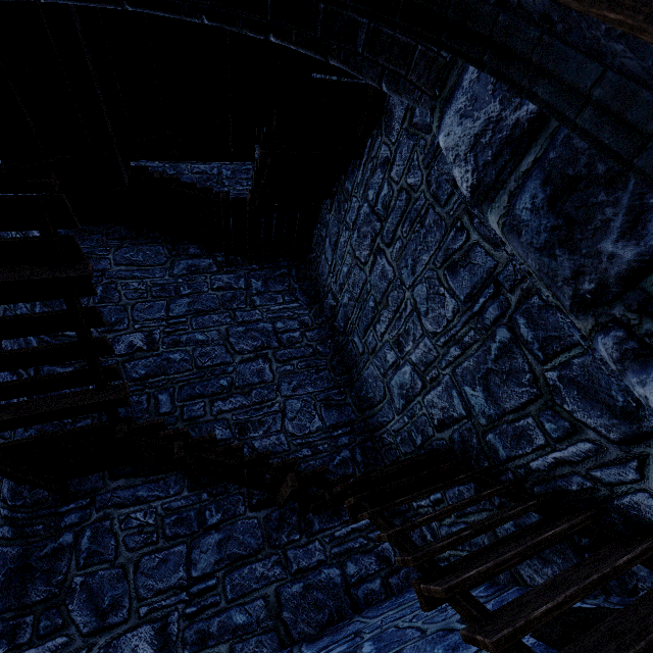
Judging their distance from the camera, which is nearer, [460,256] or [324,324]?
[460,256]

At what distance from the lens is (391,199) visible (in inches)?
200

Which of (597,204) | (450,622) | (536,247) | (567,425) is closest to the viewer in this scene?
(597,204)

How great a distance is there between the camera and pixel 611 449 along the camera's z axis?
2680 millimetres

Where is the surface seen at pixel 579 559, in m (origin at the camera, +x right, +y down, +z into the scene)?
(2.39, 2.20, 3.08)

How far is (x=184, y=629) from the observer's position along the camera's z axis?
15.4 feet

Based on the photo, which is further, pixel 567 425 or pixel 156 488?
pixel 156 488

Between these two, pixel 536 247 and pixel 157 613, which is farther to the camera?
pixel 157 613

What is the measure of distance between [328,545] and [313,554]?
0.28 m

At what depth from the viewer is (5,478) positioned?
448 cm

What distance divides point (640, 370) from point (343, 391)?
6398 mm

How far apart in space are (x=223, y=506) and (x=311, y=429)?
2.08 metres

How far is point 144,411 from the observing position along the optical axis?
20.6 feet

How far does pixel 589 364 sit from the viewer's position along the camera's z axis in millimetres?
2746

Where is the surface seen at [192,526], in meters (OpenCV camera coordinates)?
(-2.22, 3.32, 5.40)

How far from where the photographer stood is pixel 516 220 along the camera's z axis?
1438mm

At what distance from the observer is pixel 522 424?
3443mm

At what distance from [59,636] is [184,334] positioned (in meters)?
5.02

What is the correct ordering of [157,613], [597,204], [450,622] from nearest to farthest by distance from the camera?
1. [597,204]
2. [450,622]
3. [157,613]

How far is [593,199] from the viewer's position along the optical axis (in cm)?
115

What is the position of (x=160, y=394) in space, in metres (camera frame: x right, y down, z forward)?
(-3.31, 1.36, 6.53)

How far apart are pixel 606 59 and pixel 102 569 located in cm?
716

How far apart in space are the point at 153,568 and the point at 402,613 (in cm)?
373
